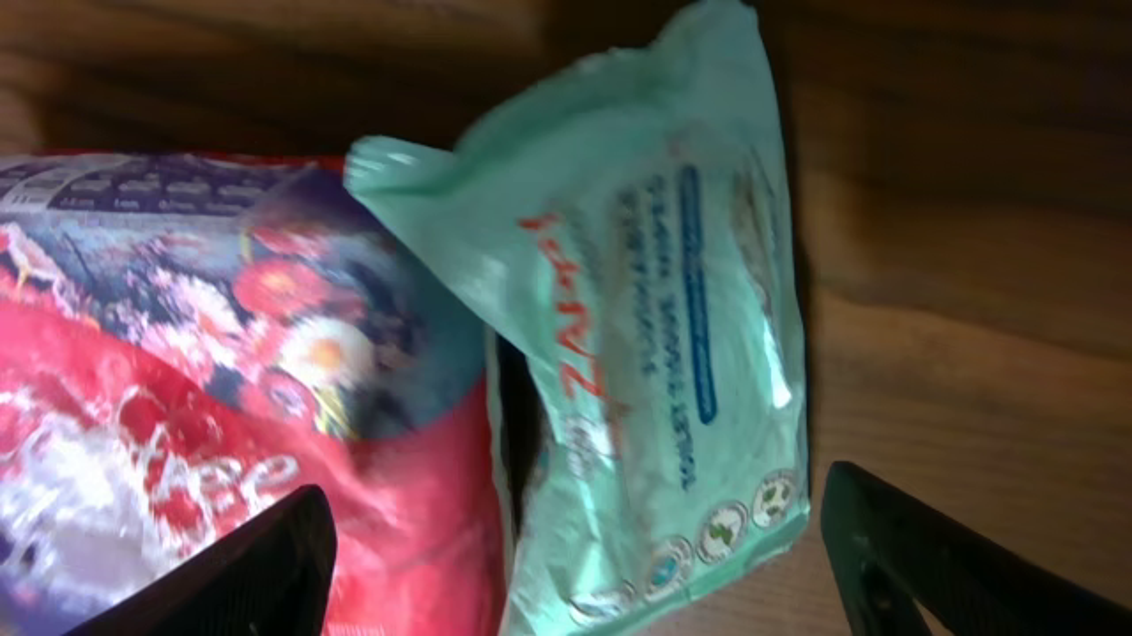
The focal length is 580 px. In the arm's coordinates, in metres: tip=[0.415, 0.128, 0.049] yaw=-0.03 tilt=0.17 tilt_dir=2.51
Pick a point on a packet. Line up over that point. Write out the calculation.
Packet: at (595, 221)
Going straight down, the gripper lands at: (569, 484)
Gap right in the picture ≈ 0.004 m
Gap up in the picture ≈ 0.049 m
Picture right, in the arm's axes = (cos(yaw), sin(yaw)) = (cos(-0.03), sin(-0.03)) = (1.000, -0.030)
Picture up, in the arm's axes = (-sin(yaw), cos(yaw)) = (0.030, 1.000)
Move = gap right · picture right + gap up · picture up = 0.004 · (1.000, -0.030) + 0.049 · (0.030, 1.000) = (0.005, 0.049) m
Target = tip + move = (0.415, 0.128) + (0.005, 0.049) = (0.420, 0.177) m
Distance to move = √(0.005² + 0.049²) = 0.049 m
Lined up before the move (within 0.02 m)? 0.049 ≥ 0.02, so no
